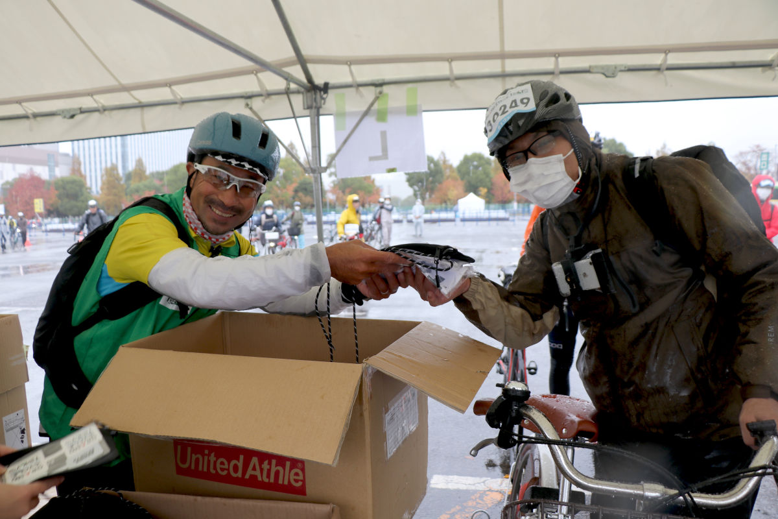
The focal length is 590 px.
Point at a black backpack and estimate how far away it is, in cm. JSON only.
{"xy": [109, 307], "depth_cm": 111.9}
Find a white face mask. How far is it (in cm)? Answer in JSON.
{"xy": [544, 180], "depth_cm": 118.3}
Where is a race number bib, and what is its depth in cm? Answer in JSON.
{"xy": [508, 109], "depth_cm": 116.1}
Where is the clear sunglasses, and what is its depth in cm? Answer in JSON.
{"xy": [230, 181], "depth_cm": 123.4}
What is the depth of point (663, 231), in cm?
110.9
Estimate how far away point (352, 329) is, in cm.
121.8
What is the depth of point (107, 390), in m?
0.910
